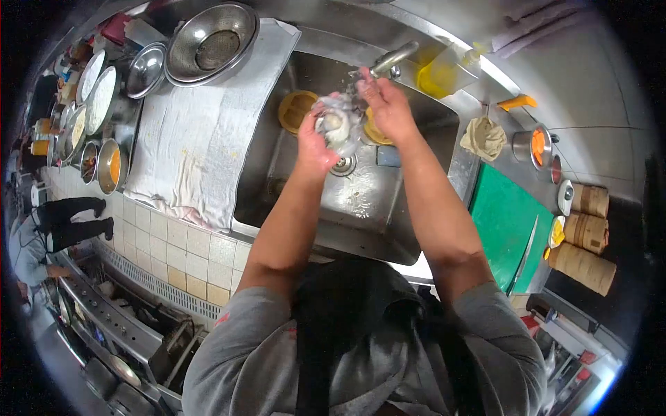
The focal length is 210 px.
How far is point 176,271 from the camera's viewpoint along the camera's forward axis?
51.95 inches

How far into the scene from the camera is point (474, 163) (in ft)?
1.67

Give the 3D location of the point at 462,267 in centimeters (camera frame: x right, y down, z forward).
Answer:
(18.8, 8.6, 26.2)

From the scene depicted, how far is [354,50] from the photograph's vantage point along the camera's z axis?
0.43 metres

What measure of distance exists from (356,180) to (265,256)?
0.54 m

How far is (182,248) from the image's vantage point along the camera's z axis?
1.29 m

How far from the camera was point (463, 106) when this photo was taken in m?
0.48

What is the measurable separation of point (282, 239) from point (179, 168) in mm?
371

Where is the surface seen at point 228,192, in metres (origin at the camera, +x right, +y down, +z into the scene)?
(-0.254, -0.040, 0.473)

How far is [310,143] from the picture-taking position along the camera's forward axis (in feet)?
1.23

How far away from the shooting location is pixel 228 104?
16.73 inches

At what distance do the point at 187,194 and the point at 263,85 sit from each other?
0.33 m

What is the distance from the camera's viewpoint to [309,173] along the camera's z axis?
382mm

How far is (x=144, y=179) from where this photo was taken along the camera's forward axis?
0.42 m

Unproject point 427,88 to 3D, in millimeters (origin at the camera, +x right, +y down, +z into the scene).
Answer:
(236, -301, 434)
